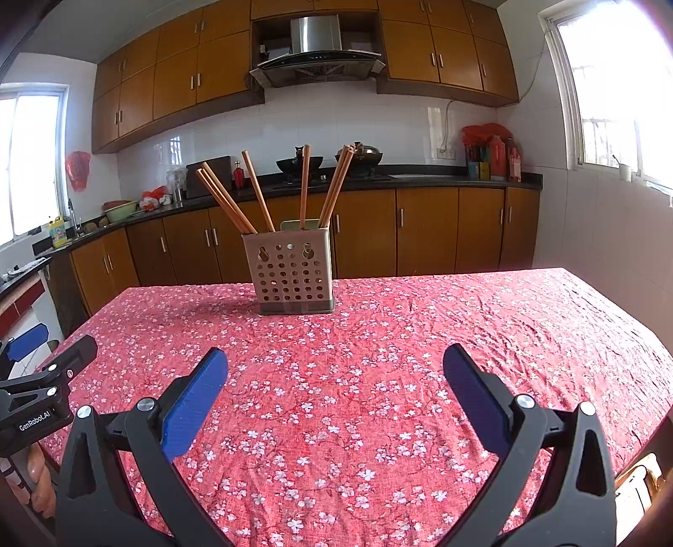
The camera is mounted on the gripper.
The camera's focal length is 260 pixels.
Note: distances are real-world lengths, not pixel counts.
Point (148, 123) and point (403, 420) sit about 219.4cm from each other.
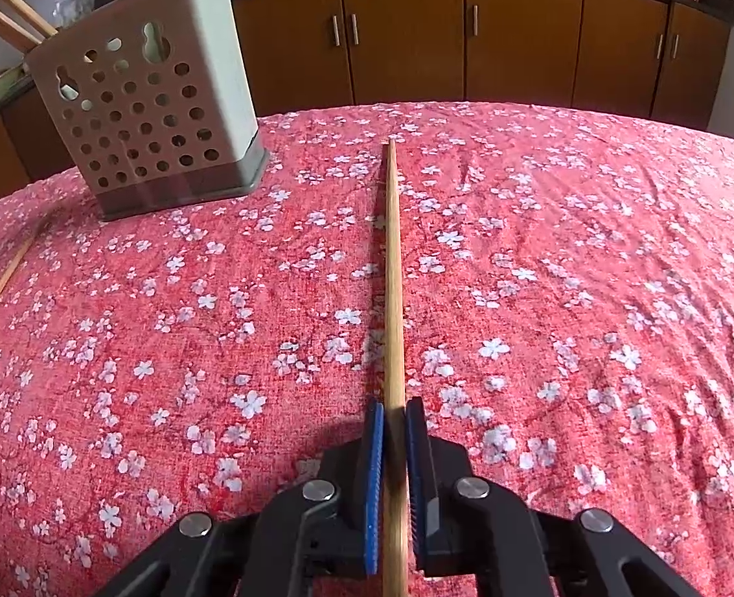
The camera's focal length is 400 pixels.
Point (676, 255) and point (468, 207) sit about 11.7cm from each other.
